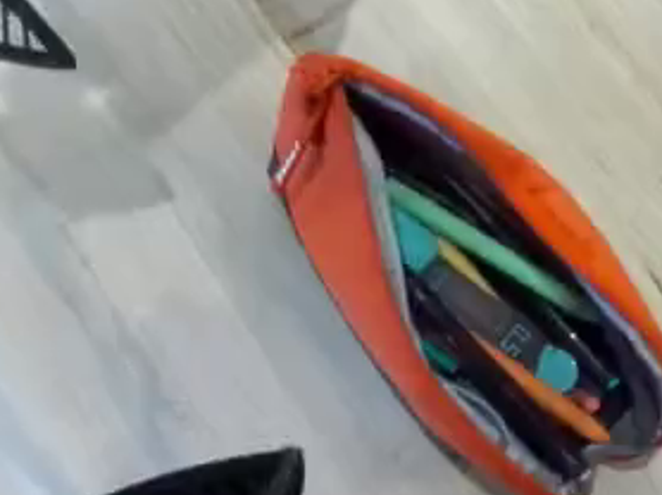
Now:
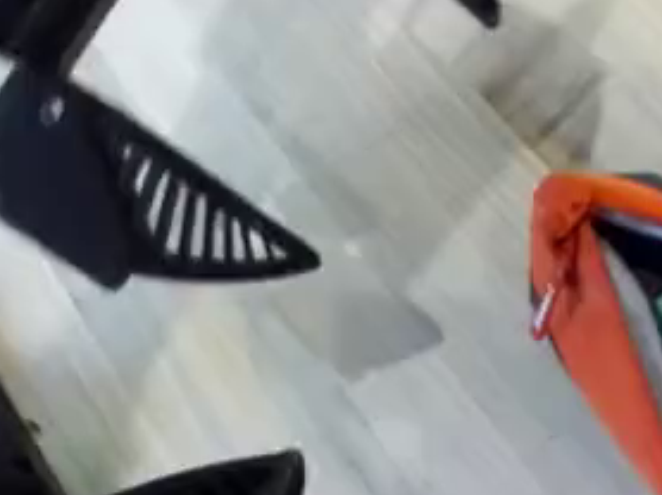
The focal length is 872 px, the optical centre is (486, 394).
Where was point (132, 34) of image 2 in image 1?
out of view
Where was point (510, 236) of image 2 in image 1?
[255, 115]
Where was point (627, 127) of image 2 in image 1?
[372, 40]
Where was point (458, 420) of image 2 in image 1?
[181, 269]
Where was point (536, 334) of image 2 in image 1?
[275, 191]
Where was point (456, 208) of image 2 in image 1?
[205, 79]
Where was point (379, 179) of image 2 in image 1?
[132, 36]
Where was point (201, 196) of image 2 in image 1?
out of view
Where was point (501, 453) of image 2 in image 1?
[219, 304]
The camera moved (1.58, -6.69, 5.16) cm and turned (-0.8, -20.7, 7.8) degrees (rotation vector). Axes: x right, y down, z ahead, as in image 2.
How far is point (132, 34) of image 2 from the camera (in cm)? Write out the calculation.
Match in image 1: out of view, so can't triangulate
Depth by eye ≈ 47.3 cm
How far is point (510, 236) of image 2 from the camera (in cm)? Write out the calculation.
Match in image 1: (255, 115)
Lens distortion: small
Corrected for the turn = (255, 115) rotated by (0.8, 20.7, -7.8) degrees = (539, 123)
Parallax in y = 123 - 236 = -113 px
Pixels from centre = 123 - 394 = -271 px
Depth = (focal length · move down - pixels from centre · move ahead) / parallax = (872 · (-6.69) - (-271) · 5.16) / (-113) = (-5833.68 - (-1398.36)) / (-113) = -4435.32 / (-113) = 39.3 cm
